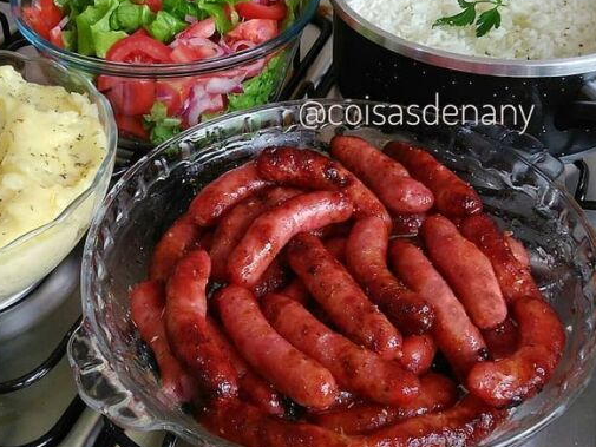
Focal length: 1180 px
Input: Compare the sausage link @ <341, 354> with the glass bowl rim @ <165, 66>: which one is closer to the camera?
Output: I'd say the sausage link.
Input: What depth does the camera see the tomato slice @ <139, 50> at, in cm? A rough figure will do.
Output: Looks like 90 cm.
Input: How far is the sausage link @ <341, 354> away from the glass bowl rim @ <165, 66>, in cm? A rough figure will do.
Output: Approximately 27 cm.
